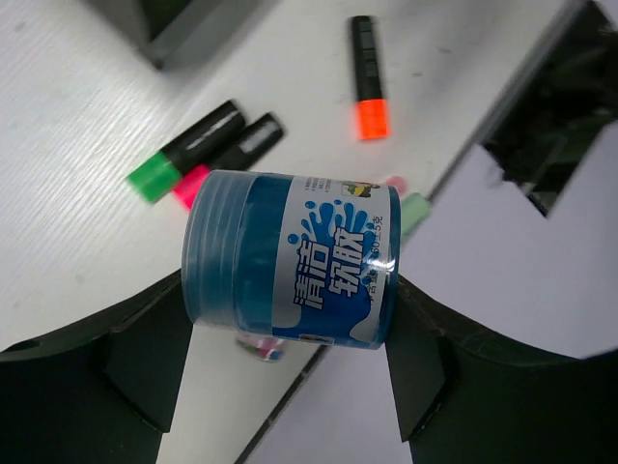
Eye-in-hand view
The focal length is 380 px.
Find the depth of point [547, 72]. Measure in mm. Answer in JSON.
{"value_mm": 390}

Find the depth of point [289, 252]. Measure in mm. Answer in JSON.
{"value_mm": 122}

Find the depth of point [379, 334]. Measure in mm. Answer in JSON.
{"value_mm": 127}

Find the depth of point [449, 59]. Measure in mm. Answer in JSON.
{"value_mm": 367}

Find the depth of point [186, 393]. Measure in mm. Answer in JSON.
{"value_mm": 328}

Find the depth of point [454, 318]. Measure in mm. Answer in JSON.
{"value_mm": 95}

